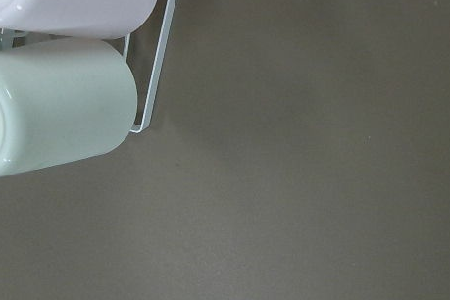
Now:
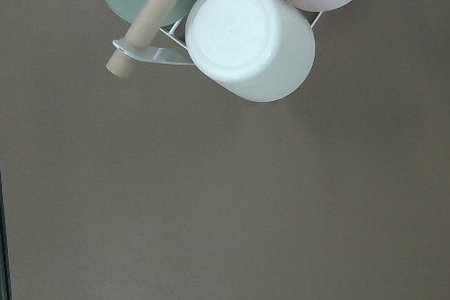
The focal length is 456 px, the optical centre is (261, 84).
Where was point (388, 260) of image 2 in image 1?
[333, 255]
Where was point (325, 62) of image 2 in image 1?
[194, 69]
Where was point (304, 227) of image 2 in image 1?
[236, 247]
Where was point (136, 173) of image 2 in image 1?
[55, 239]
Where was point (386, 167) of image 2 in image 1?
[297, 160]
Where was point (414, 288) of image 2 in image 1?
[369, 277]
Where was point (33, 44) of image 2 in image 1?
out of view
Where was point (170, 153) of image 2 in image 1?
[78, 211]
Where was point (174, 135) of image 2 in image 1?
[75, 192]
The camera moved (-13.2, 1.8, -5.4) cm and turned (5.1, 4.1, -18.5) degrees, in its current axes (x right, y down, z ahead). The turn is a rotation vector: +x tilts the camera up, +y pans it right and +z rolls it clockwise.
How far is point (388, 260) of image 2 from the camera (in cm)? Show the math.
Same point in image 1: (333, 255)
Lens distortion: small
With the camera's turn undone = (333, 255) rotated by (-5.1, -4.1, 18.5) degrees = (236, 311)
Parallax in x = 236 - 388 = -152 px
Pixels from centre = 236 - 261 = -25 px
Depth = (focal length × move right - pixels from centre × move ahead) / parallax = (456 × (-13.2) - (-25) × (-5.4)) / (-152) = (-6019.2 - 135) / (-152) = -6154.2 / (-152) = 40.5 cm
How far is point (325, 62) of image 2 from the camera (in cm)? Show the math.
Same point in image 1: (194, 69)
Lens distortion: small
With the camera's turn undone = (194, 69) rotated by (-5.1, -4.1, 18.5) degrees = (163, 83)
Parallax in x = 163 - 325 = -162 px
Pixels from centre = 163 - 261 = -98 px
Depth = (focal length × move right - pixels from centre × move ahead) / parallax = (456 × (-13.2) - (-98) × (-5.4)) / (-162) = (-6019.2 - 529.2) / (-162) = -6548.4 / (-162) = 40.4 cm
